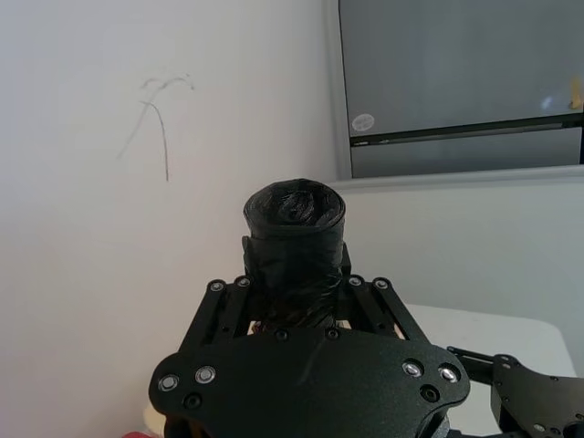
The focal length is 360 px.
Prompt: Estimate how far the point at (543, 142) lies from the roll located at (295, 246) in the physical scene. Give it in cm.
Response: around 105.3 centimetres

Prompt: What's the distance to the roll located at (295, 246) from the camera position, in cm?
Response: around 14.4 centimetres

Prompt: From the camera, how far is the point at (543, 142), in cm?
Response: around 94.1 centimetres

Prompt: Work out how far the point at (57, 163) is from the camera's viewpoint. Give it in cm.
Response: around 36.5 centimetres

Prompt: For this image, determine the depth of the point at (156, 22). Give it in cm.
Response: around 47.1 centimetres

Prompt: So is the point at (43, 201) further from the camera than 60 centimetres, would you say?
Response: nope

